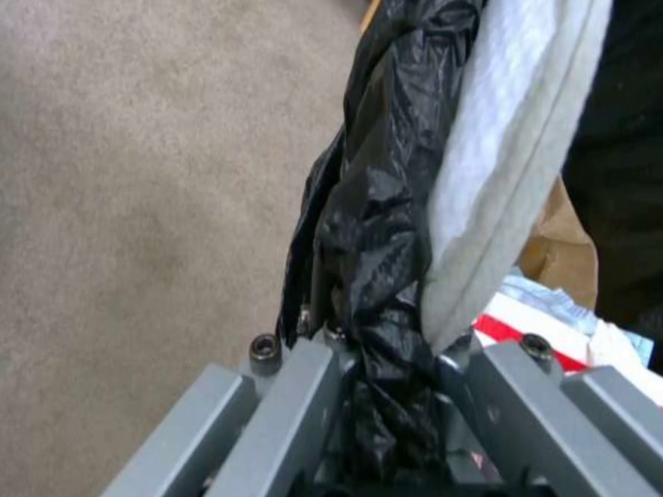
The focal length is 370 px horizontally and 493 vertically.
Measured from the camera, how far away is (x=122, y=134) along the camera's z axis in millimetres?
626

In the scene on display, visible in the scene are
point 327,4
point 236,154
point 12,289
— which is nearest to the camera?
point 12,289

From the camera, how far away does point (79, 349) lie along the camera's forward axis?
467 millimetres

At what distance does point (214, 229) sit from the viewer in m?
0.624

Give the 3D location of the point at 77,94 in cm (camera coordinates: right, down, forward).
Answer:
(-42.3, -19.2, 61.4)

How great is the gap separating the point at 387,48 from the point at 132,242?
545 mm

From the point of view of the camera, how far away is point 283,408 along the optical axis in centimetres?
7.6

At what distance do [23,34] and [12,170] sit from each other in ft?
0.711

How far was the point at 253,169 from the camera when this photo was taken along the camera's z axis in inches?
28.75

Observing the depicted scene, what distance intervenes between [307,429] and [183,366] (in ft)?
1.621

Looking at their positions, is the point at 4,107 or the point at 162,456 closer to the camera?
the point at 162,456

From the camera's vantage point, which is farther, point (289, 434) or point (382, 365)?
point (382, 365)

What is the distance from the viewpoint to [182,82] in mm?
737

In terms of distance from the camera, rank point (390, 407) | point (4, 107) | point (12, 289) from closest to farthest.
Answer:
point (390, 407), point (12, 289), point (4, 107)

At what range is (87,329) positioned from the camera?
1.574ft

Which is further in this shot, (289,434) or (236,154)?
(236,154)

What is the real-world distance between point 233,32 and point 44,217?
53.4 centimetres

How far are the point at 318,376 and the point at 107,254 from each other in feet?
1.786

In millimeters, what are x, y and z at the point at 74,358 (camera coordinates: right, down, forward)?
(-318, 103, 462)

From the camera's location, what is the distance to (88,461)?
1.417 feet

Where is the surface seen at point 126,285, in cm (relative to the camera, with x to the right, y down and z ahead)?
(-28.7, 3.9, 52.2)

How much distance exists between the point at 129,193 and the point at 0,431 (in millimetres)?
278

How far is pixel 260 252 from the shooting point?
0.649 m
